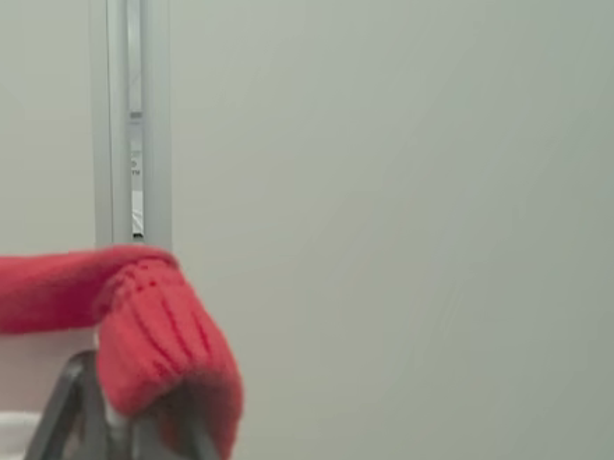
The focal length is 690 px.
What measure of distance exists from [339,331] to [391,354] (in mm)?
50

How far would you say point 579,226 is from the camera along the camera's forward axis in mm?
657

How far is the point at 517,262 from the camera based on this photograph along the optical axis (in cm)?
65.8

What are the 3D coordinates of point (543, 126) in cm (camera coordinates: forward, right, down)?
(66.6, 19.1, -8.5)

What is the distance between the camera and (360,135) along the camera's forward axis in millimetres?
681

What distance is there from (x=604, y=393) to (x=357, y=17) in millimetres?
391

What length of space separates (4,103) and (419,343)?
48.6 centimetres

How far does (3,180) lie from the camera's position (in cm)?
69.9

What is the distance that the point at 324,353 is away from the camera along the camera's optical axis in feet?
2.185

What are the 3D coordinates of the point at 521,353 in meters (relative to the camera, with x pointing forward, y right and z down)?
(0.652, 0.178, 0.108)

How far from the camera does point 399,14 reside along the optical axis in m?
0.688

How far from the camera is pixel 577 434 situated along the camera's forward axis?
642 mm

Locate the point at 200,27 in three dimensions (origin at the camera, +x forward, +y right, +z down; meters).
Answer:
(0.705, -0.107, -0.202)

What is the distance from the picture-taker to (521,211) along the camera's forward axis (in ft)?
2.172

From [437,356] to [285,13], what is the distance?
349 millimetres

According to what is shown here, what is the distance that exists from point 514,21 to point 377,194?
0.181 meters

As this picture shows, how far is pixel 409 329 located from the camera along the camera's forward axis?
0.661 metres

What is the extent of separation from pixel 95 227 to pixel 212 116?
0.162 meters
